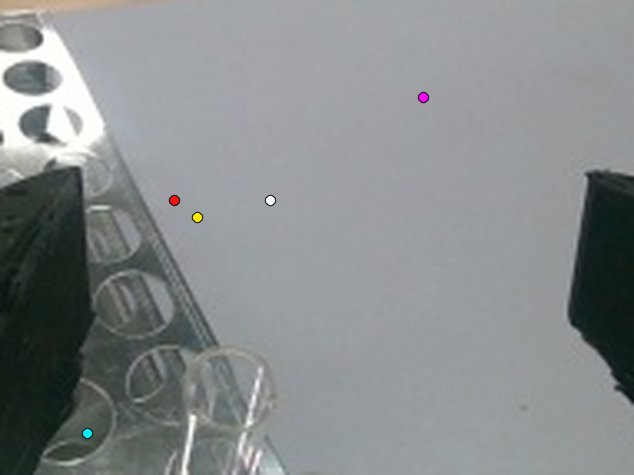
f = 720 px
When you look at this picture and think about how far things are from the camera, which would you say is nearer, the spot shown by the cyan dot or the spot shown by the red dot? The spot shown by the cyan dot
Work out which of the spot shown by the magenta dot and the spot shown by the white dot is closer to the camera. The spot shown by the white dot
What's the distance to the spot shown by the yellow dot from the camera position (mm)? 293 millimeters
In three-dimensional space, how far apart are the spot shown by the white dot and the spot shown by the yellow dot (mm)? 34 millimeters
